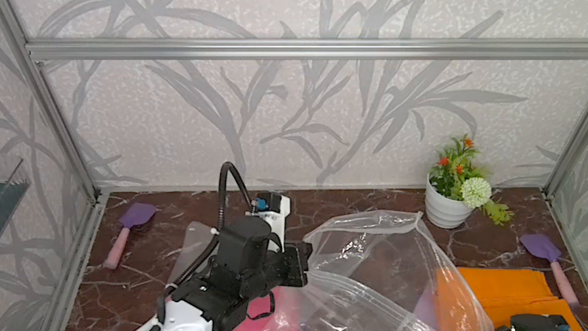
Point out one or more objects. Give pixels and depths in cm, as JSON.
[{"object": "white pot artificial plant", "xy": [456, 186], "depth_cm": 103.9}]
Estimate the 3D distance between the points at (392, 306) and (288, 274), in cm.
17.5
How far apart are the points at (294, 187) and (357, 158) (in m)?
0.18
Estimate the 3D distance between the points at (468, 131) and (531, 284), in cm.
38.5
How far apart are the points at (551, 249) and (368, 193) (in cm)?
44.1
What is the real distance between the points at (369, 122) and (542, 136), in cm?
42.0
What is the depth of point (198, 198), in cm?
122.0
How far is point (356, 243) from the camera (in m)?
0.95
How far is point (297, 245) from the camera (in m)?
0.73
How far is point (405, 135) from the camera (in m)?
1.16
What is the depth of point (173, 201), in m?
1.22
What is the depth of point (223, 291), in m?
0.65
